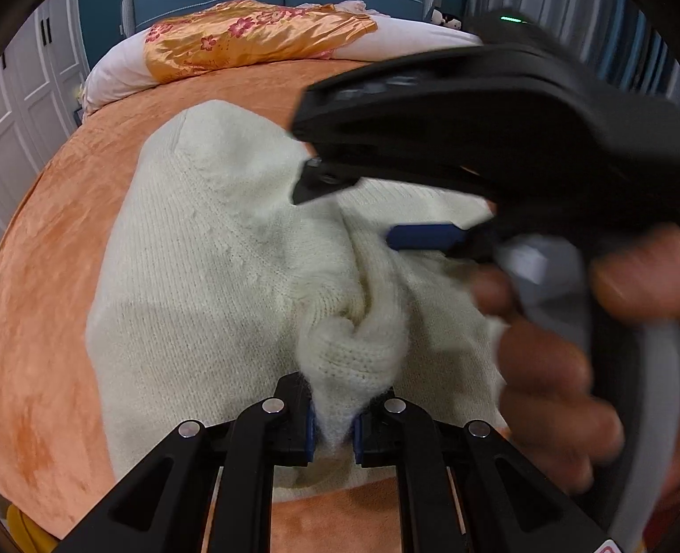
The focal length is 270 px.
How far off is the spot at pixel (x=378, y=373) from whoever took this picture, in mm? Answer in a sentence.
The photo places the spot at pixel (x=378, y=373) at a depth of 84 mm.
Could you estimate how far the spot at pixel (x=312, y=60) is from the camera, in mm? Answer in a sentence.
From where the picture was taken, the spot at pixel (x=312, y=60) is about 619 mm away.
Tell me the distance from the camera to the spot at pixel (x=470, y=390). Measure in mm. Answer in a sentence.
In camera coordinates, the spot at pixel (x=470, y=390) has a depth of 131 mm.
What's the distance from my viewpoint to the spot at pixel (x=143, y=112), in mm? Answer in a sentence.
The spot at pixel (x=143, y=112) is at a depth of 444 mm.
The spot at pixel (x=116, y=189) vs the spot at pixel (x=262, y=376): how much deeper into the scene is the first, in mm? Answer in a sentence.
The range offset of the spot at pixel (x=116, y=189) beyond the spot at pixel (x=262, y=376) is 160 mm.
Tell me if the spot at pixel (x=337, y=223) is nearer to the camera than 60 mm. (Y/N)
N
